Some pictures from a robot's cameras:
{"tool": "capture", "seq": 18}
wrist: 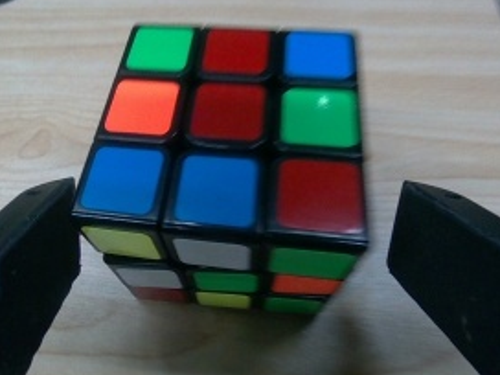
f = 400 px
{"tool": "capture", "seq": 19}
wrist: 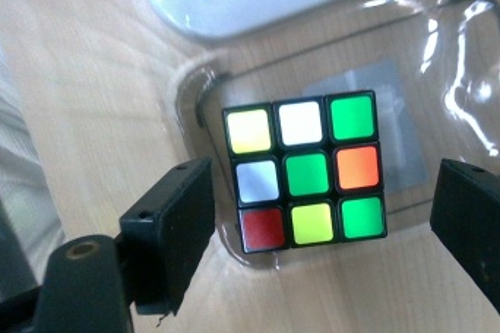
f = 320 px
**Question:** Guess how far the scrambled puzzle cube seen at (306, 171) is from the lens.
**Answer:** Approximately 11.5 cm.

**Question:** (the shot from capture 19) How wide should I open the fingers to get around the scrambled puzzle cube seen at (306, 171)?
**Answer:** Approximately 5.2 cm.

